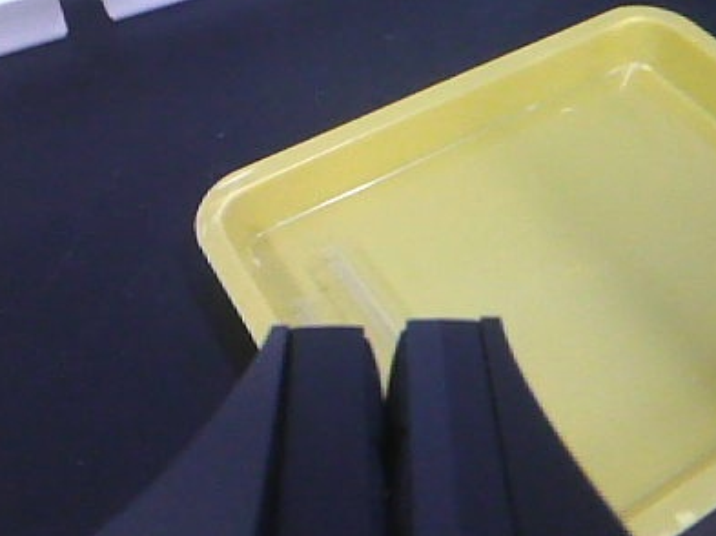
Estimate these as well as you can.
**What's the camera depth reading for the spot at pixel (x=237, y=301)?**
43.0 cm

**What's the depth of the spot at pixel (x=108, y=174) in this frame?**
52.3 cm

**The spot at pixel (x=501, y=183) and the spot at pixel (x=361, y=498): which one is nearer to the camera?**
the spot at pixel (x=361, y=498)

**which is deeper the spot at pixel (x=527, y=164) or the spot at pixel (x=285, y=480)**
the spot at pixel (x=527, y=164)

**depth of the spot at pixel (x=61, y=288)**
47.7 cm

